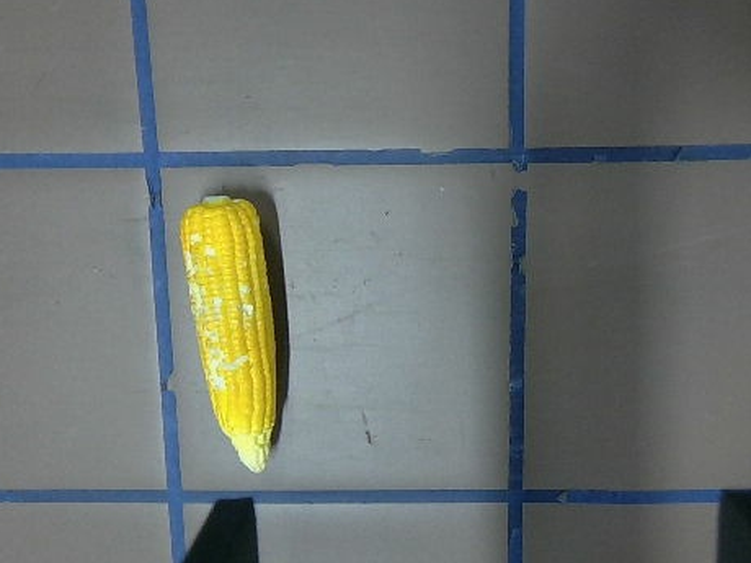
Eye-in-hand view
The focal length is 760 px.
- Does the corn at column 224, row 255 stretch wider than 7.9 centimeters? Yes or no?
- no
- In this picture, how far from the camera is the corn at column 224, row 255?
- About 45.7 centimeters from the camera.
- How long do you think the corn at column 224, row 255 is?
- I'd put the corn at column 224, row 255 at 18.3 centimeters.
